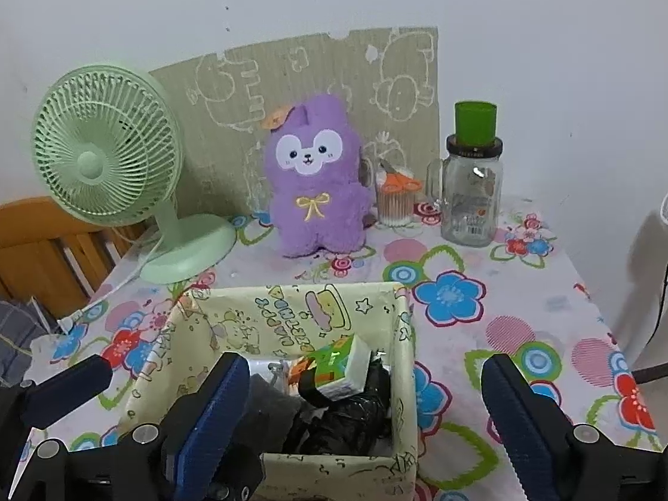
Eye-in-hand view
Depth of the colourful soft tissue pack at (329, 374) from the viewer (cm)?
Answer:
27.0 cm.
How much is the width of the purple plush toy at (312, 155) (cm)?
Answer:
12.4 cm.
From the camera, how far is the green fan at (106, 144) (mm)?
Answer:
319 mm.
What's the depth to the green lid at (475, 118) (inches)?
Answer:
15.6 in.
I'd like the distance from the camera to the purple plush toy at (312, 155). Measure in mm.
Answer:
469 mm.
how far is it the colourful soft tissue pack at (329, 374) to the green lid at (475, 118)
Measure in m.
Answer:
0.325 m.
